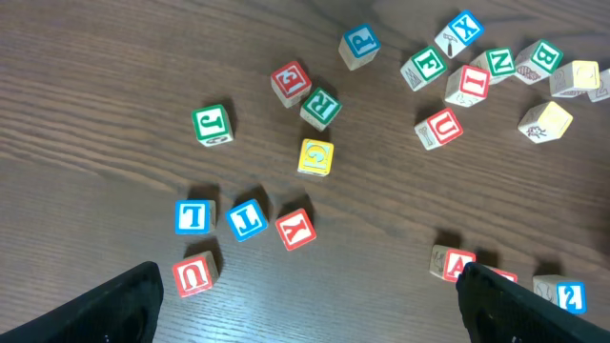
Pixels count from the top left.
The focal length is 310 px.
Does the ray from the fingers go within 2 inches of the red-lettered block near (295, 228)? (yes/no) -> no
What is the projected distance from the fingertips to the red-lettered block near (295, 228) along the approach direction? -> 16.3 centimeters
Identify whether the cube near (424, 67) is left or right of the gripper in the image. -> right
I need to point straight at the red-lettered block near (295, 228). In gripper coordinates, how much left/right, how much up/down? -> left by 1.0 centimeters and down by 10.1 centimeters
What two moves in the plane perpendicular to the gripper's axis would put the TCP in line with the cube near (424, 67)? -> right by 11.8 centimeters and up by 3.0 centimeters
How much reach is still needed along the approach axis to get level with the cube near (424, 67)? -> 25.5 centimeters
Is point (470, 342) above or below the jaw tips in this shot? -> below
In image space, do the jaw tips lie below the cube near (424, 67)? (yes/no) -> yes
